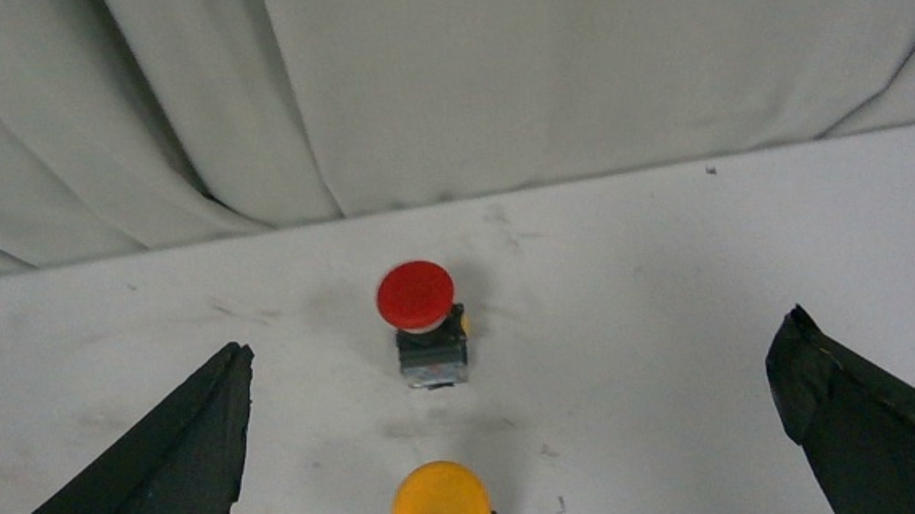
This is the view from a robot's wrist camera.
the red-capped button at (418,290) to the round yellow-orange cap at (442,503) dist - 13 centimeters
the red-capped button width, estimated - 4 centimeters
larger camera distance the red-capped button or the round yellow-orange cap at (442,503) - the red-capped button
